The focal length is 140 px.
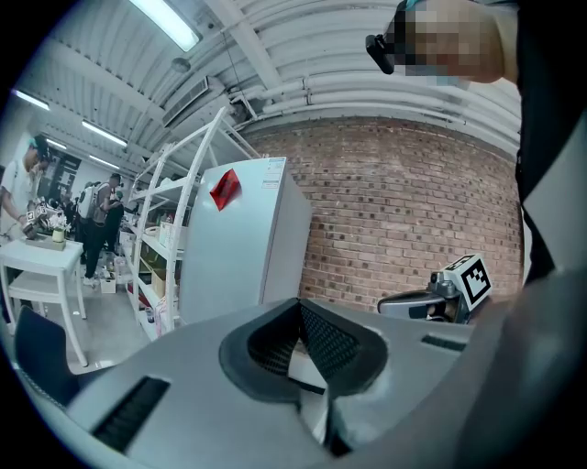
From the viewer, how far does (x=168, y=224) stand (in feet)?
2.079

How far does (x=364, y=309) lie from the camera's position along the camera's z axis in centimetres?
82.6

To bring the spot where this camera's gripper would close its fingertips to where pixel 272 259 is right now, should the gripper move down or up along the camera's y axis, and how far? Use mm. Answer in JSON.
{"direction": "down", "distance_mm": 52}

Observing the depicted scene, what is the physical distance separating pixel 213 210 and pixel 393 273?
1.124 metres

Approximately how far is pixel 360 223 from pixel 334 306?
95.7 cm

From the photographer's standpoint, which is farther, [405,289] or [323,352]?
[405,289]

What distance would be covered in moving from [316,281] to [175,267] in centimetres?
89.9

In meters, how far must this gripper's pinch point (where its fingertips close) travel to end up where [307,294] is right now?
0.957

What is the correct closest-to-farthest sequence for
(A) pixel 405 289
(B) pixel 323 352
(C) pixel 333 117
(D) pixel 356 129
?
(B) pixel 323 352
(A) pixel 405 289
(D) pixel 356 129
(C) pixel 333 117

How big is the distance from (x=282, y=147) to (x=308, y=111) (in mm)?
565

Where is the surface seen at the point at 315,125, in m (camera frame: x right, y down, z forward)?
(0.201, -1.089, 1.197)

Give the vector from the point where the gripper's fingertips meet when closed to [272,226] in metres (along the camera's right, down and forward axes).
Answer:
(-0.087, -0.074, 0.372)

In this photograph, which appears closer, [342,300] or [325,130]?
[342,300]

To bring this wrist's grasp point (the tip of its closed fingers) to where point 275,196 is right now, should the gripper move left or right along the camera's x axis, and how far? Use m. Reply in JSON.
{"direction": "left", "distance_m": 0.077}

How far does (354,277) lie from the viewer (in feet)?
2.915

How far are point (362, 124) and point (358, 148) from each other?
1.083 ft

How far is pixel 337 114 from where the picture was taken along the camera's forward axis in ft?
3.714

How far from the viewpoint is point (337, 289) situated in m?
0.911

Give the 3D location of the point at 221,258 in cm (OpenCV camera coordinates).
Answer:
(-29.8, 10.6, 51.5)

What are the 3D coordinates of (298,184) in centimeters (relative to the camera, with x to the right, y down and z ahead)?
(2.8, -41.1, 114.4)

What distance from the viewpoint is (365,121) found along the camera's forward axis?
1.029 m

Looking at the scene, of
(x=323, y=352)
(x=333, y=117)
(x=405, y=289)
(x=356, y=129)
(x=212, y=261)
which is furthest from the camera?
(x=333, y=117)

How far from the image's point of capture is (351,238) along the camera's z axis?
36.90 inches

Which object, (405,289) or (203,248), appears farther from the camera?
(405,289)

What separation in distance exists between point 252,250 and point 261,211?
0.472 feet

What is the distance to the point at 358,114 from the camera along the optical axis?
1058 mm

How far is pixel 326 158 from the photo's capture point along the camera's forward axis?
1.100 m
